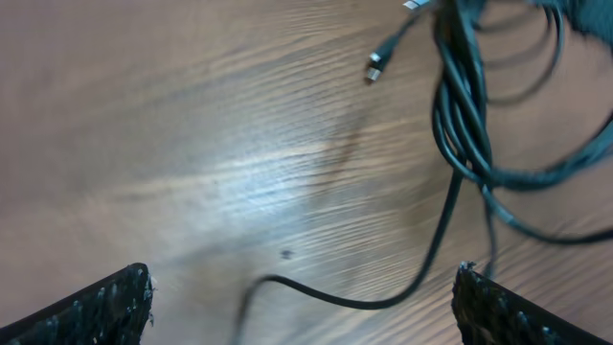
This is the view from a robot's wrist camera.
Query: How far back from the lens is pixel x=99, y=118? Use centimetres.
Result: about 28.7 centimeters
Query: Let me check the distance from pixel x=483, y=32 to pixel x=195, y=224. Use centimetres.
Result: about 41.3 centimeters
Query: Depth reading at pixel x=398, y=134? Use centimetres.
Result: about 34.0 centimeters
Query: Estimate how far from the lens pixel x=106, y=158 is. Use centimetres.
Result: about 28.0 centimeters
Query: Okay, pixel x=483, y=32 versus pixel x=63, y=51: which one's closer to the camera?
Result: pixel x=63, y=51
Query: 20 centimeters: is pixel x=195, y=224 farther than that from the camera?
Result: yes
